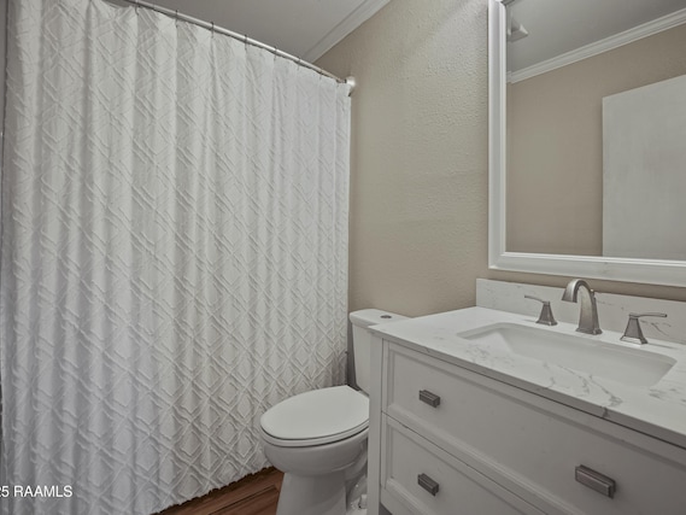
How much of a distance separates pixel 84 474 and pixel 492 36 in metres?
2.17

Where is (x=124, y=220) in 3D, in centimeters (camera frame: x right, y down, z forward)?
(-80, -14, 126)

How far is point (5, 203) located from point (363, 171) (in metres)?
1.46

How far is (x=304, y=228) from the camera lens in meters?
1.73

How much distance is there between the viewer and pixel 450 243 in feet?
4.66

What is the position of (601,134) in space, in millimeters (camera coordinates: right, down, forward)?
(769, -366, 988)

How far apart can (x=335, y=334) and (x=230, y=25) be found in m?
1.90

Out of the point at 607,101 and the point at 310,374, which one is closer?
the point at 607,101

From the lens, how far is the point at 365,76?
187 centimetres

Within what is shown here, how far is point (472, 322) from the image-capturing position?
1036 millimetres

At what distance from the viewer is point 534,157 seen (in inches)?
45.4

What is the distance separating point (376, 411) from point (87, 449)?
1.08 meters

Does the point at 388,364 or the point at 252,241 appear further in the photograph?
the point at 252,241

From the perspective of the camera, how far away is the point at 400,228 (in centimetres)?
166

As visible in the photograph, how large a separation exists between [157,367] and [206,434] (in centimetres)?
37

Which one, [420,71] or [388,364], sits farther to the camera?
[420,71]

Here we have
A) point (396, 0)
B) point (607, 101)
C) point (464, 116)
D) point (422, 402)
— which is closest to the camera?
point (422, 402)

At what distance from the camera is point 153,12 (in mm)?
1296

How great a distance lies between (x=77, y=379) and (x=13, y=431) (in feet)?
0.71

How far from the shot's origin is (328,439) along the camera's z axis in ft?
3.79

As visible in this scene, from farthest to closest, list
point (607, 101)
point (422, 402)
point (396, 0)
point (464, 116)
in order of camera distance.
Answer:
1. point (396, 0)
2. point (464, 116)
3. point (607, 101)
4. point (422, 402)

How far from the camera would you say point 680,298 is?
849 millimetres

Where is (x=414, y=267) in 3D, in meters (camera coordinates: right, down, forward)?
(0.34, 0.05, 1.59)
